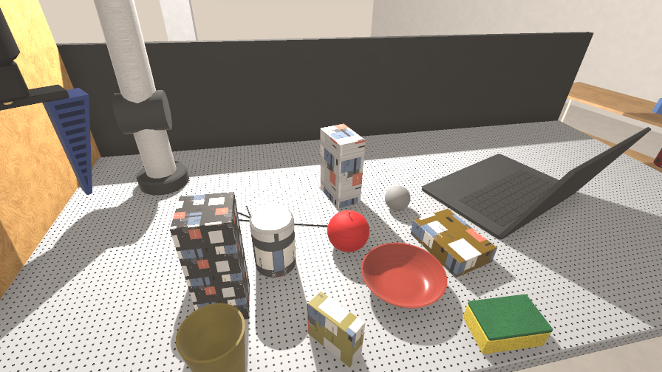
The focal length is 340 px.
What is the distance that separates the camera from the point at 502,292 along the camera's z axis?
58.9cm

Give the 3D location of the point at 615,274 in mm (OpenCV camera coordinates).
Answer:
(524, 162, 629)

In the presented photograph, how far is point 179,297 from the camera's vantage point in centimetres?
56.8

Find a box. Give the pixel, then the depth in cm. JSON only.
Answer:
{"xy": [341, 164], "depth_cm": 71.4}

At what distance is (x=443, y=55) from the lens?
1027 mm

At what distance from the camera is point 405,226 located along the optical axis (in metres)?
0.731

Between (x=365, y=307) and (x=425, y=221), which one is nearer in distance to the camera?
(x=365, y=307)

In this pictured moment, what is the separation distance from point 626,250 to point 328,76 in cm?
80.2

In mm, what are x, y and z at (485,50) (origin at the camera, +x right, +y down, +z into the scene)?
(474, -415, 1048)

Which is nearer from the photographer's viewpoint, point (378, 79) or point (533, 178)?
point (533, 178)

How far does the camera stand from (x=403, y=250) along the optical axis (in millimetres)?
636

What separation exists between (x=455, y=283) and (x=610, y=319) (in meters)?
0.239

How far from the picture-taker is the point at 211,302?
50.0 centimetres

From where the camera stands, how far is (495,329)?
484 mm

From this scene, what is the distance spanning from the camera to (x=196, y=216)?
437mm

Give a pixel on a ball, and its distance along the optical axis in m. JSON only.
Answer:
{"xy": [397, 198], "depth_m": 0.740}

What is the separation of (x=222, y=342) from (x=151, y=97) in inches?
20.72

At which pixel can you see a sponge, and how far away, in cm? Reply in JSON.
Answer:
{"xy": [506, 323], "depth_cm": 49.2}

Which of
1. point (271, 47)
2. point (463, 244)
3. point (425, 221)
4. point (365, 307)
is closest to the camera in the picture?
point (365, 307)

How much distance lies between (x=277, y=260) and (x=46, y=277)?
40.6 centimetres
